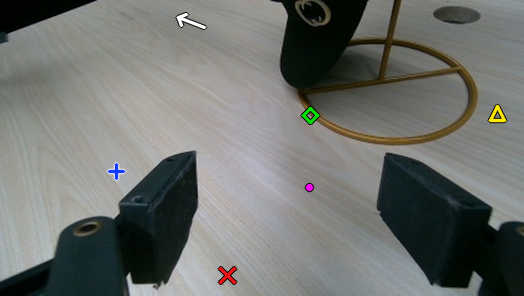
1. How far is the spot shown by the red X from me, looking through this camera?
15.9 cm
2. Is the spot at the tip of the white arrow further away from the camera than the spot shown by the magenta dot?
Yes
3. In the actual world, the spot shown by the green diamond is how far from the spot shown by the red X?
14.6 cm
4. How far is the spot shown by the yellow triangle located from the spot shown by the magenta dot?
16.8 cm
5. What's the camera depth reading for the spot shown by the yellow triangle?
21.5 cm
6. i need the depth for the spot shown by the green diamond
23.8 cm
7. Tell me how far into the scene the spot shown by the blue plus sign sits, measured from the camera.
22.2 cm
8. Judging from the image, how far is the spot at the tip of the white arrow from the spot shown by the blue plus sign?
28.5 cm
